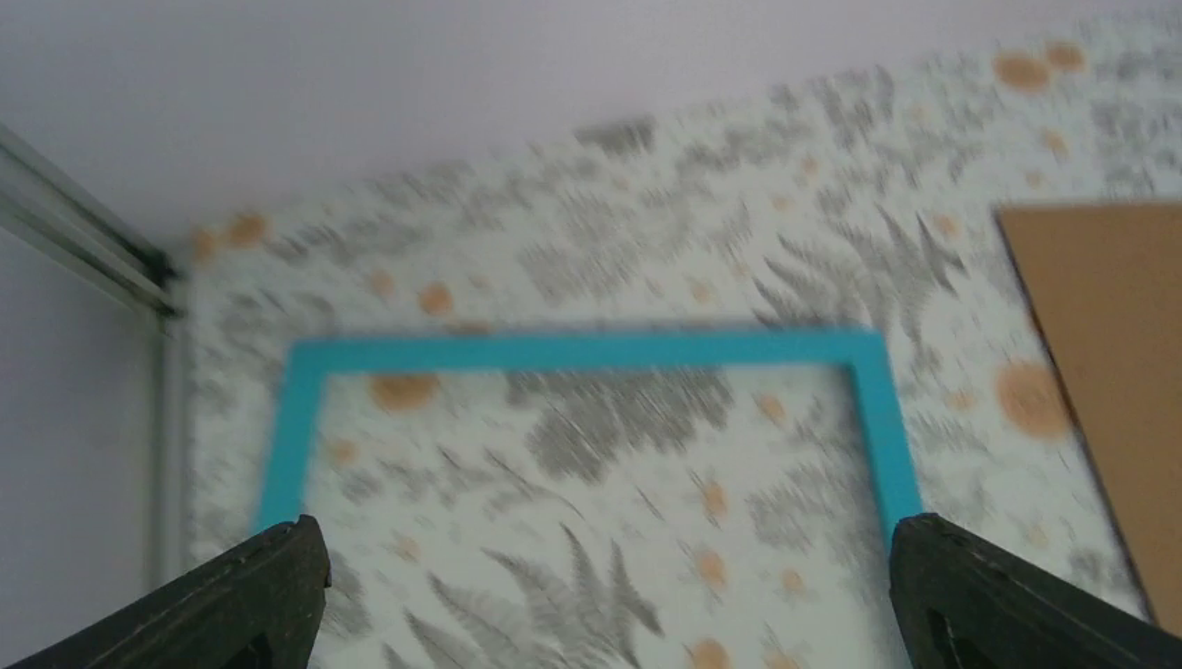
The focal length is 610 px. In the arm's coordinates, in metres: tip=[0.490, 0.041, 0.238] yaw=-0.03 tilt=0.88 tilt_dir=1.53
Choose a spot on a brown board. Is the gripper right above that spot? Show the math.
Brown board: at (1097, 254)
Where the gripper would land: (602, 599)
Error right in the picture: about 0.316 m
Error up in the picture: about 0.196 m
Picture right, in the arm's axes = (cos(yaw), sin(yaw)) = (cos(-0.03), sin(-0.03)) = (1.000, -0.030)
Picture up, in the arm's axes = (-sin(yaw), cos(yaw)) = (0.030, 1.000)
Move = error right * picture right + error up * picture up = 0.316 * (1.000, -0.030) + 0.196 * (0.030, 1.000) = (0.322, 0.187) m
Target = tip + move = (0.490, 0.041) + (0.322, 0.187) = (0.812, 0.228) m
Distance to move = sqrt(0.322^2 + 0.187^2) = 0.372 m
Lined up (within 0.02 m)? 0.372 >= 0.02, so no
